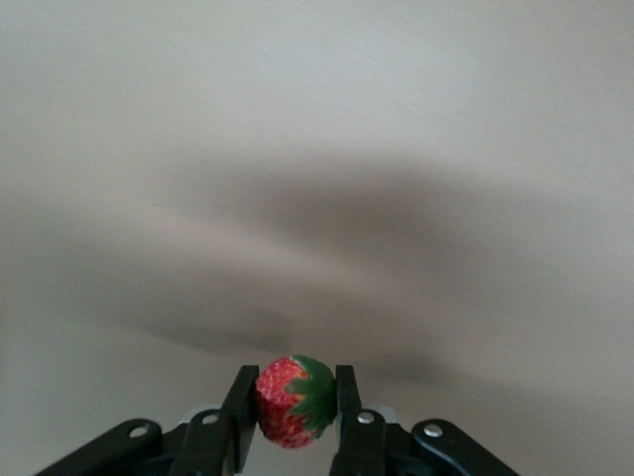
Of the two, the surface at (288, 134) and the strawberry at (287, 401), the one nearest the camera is the strawberry at (287, 401).
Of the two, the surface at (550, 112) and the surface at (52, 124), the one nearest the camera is the surface at (550, 112).
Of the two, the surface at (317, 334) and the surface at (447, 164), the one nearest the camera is the surface at (447, 164).
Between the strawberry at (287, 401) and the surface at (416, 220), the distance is 4 in.
